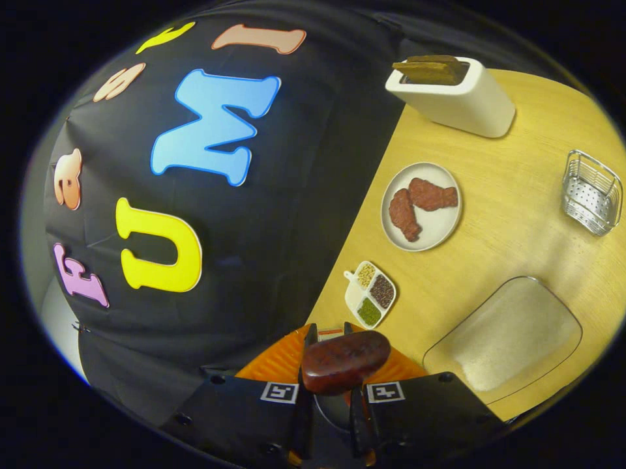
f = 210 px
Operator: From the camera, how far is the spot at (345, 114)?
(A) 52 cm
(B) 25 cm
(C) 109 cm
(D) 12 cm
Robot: (A) 52 cm
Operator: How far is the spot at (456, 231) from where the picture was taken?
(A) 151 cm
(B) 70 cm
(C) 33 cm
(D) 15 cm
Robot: (C) 33 cm
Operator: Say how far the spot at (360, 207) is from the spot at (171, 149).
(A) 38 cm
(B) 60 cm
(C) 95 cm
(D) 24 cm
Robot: (B) 60 cm
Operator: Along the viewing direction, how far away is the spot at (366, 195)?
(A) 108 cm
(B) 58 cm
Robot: (B) 58 cm
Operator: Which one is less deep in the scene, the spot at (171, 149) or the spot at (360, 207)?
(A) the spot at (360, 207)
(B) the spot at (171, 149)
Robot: (B) the spot at (171, 149)
